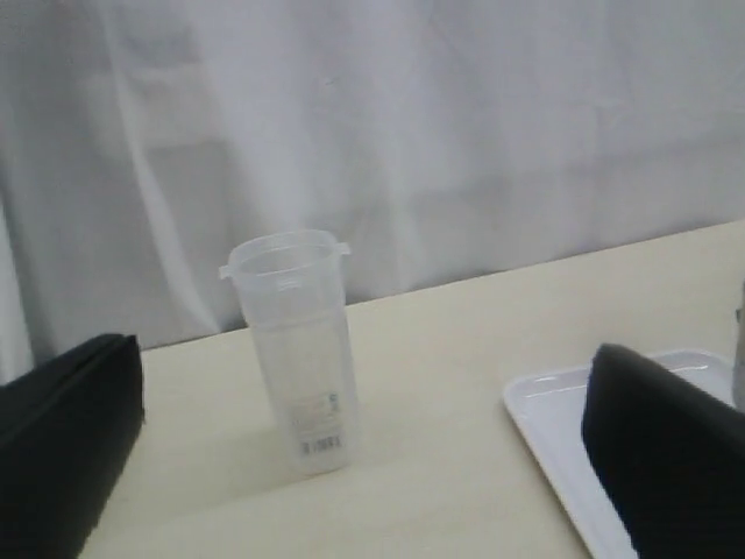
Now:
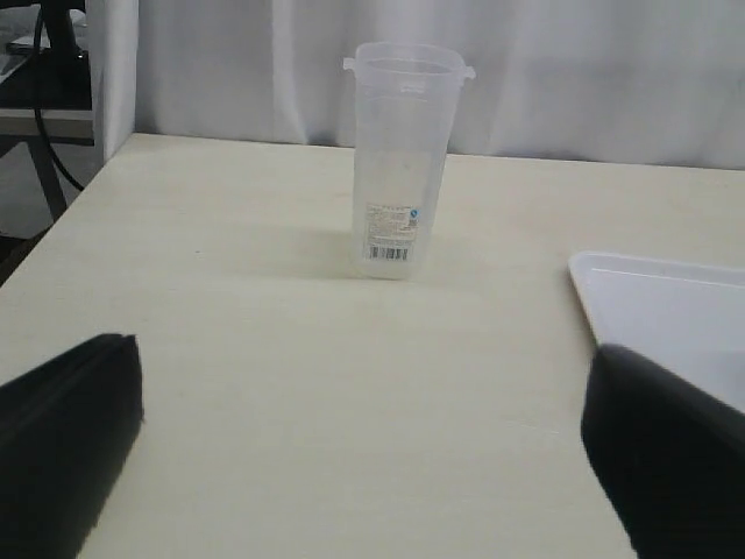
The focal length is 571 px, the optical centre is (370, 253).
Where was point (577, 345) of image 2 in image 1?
[534, 489]
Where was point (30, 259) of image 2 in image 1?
out of view
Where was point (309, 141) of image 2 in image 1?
[221, 328]
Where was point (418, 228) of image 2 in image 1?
[342, 410]
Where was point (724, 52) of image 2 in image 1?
[578, 147]
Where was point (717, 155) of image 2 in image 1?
[607, 233]
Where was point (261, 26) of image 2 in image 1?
[144, 237]
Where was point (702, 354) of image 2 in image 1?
hidden
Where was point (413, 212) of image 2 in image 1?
[332, 396]
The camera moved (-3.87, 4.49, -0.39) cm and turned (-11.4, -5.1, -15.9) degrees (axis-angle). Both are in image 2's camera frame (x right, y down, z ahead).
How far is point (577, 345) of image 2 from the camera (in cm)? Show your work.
In image 1: (534, 489)
Lens distortion: small
Without the rotation = (534, 489) rotated by (11.4, 5.1, 15.9) degrees = (524, 410)
Disparity in y = 410 - 345 = 65 px
Pixels from centre = 410 - 253 = 157 px
Depth = (focal length * move down - pixels from centre * move ahead) / disparity = (571 * 4.49 - 157 * (-0.39)) / 65 = (2563.79 - (-61.23)) / 65 = 2625.02 / 65 = 40.4 cm
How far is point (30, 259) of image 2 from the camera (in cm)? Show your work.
In image 1: out of view, so can't triangulate
Estimated depth ~ 45.1 cm
